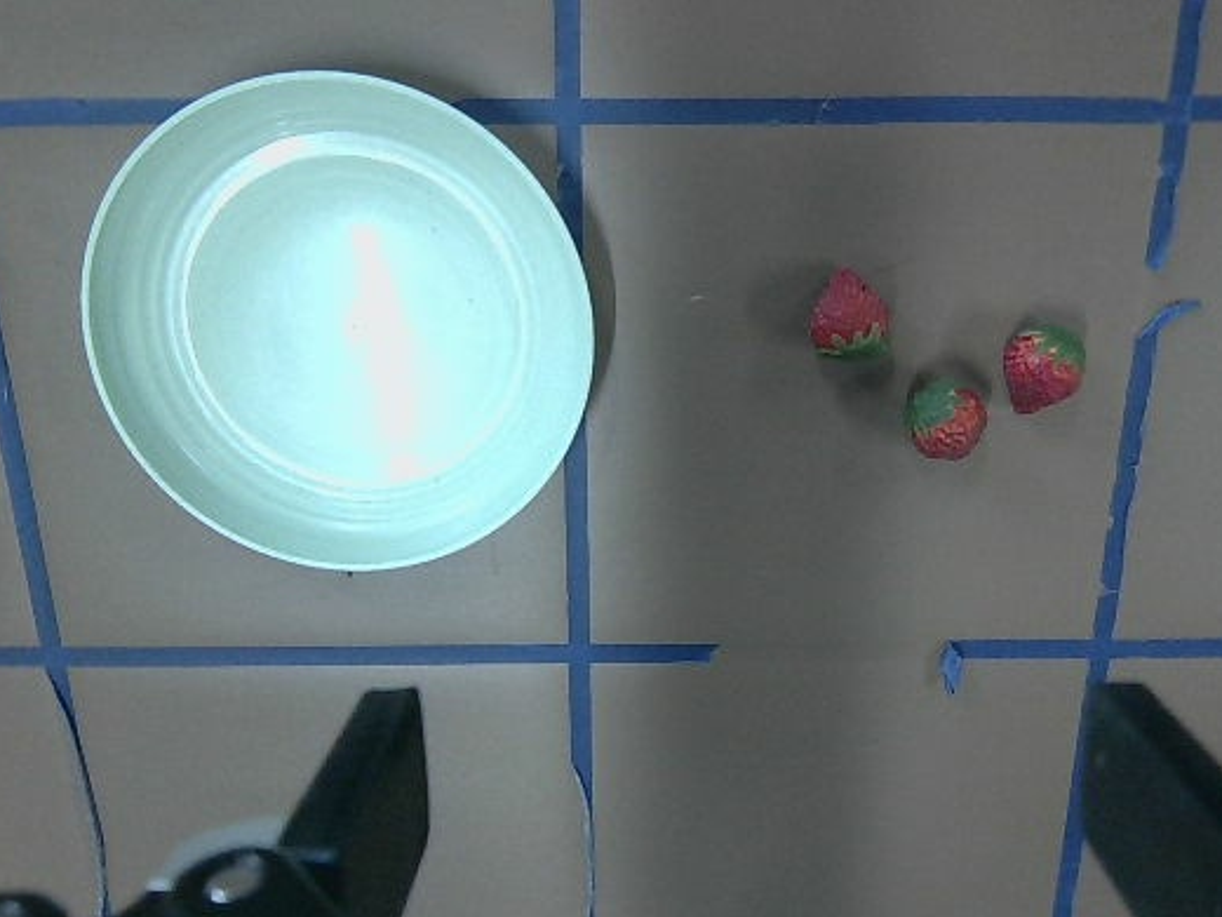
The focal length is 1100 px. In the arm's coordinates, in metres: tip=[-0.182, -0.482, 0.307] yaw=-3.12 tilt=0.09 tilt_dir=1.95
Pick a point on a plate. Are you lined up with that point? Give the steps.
Plate: at (337, 302)
Going straight down, the gripper lands at: (692, 326)
Offset right in the picture ≈ -0.144 m
Offset up in the picture ≈ 0.013 m
Picture right, in the arm's axes = (cos(yaw), sin(yaw)) = (cos(-3.12), sin(-3.12)) = (-1.000, -0.022)
Picture up, in the arm's axes = (-sin(yaw), cos(yaw)) = (0.022, -1.000)
Move = offset right × picture right + offset up × picture up = -0.144 × (-1.000, -0.022) + 0.013 × (0.022, -1.000) = (0.144, -0.010) m
Target = tip + move = (-0.182, -0.482) + (0.144, -0.010) = (-0.038, -0.492) m
Distance to move = √(0.144² + (-0.010)²) = 0.144 m
Lined up (within 0.02 m)? 0.144 ≥ 0.02, so no
